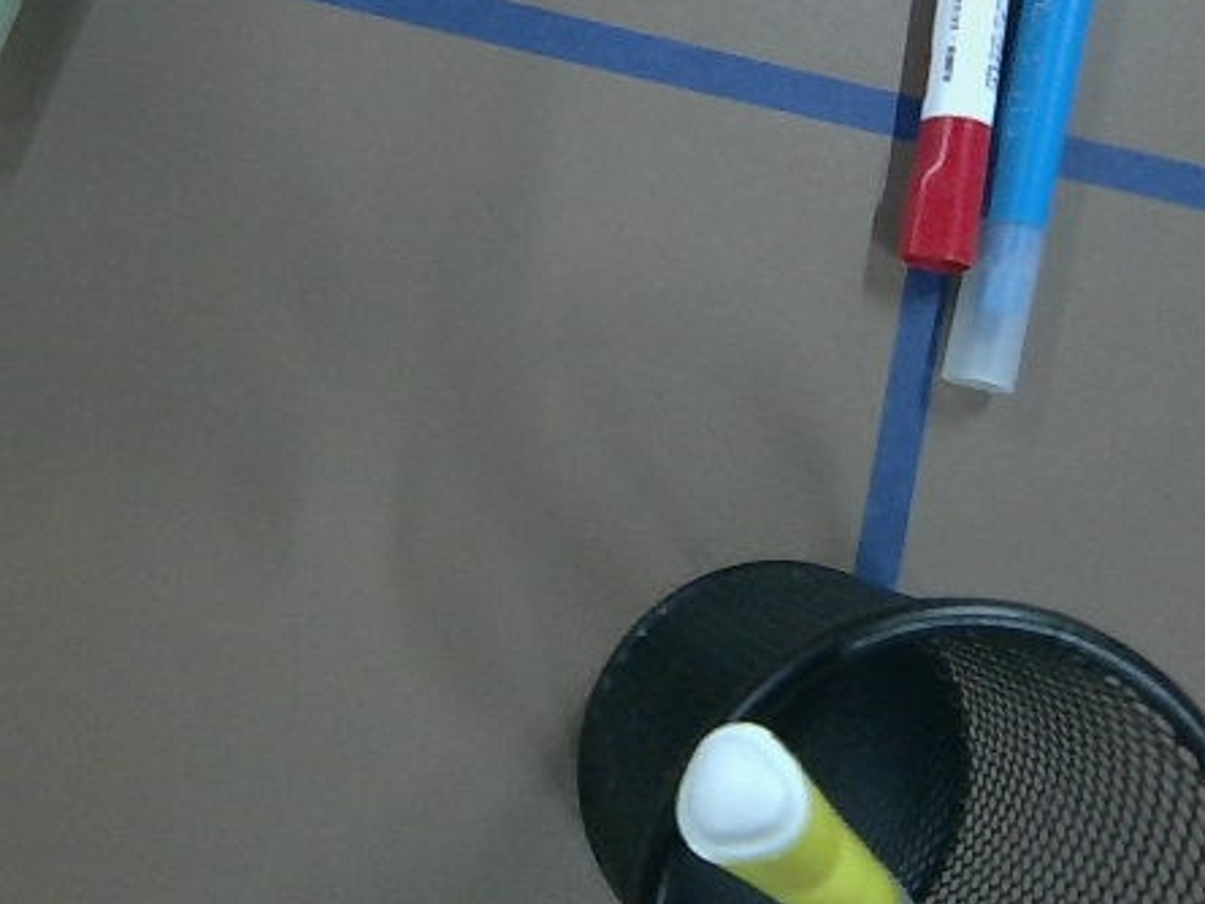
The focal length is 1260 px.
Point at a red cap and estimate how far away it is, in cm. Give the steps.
Position in the image: (951, 155)
Edges: (935, 268), (956, 118)
Span in the image = sqrt((956 - 935)^2 + (268 - 118)^2) = 151 px
Real span: about 3.2 cm
Depth = focal length * real span / span in the image = 1260 * 3.2 / 151 = 26.7 cm
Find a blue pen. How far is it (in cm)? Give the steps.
Position in the image: (989, 328)
Edges: (1005, 91), (1071, 105)
Span in the image = sqrt((1071 - 1005)^2 + (105 - 91)^2) = 67 px
Real span: about 1.4 cm
Depth = focal length * real span / span in the image = 1260 * 1.4 / 67 = 26.3 cm
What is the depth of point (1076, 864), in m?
0.219
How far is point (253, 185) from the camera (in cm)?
25.8
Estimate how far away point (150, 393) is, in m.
0.252
